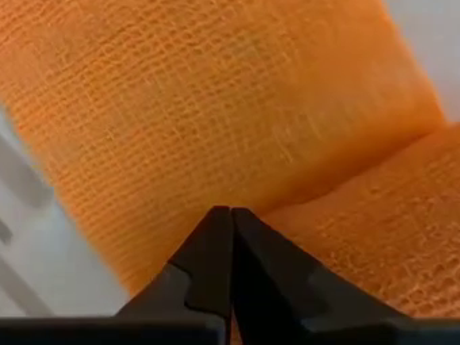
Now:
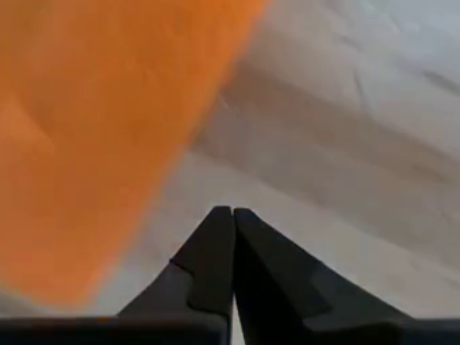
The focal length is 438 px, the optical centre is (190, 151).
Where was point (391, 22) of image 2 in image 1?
out of view
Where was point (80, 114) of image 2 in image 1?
hidden
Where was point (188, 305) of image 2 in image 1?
on the gripper
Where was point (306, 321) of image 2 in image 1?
on the gripper
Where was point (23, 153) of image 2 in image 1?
hidden
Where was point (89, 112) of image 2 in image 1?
hidden
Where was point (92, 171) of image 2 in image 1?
out of view
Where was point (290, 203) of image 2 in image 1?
out of view
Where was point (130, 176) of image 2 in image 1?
out of view
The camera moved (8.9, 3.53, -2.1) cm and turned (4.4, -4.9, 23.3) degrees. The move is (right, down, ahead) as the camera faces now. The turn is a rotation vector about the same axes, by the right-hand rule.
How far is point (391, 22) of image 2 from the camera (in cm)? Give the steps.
Match in image 1: out of view, so can't triangulate
Estimated depth ≈ 10.8 cm
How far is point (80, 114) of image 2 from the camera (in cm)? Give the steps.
Match in image 1: hidden, so can't triangulate
Estimated depth ≈ 12.3 cm
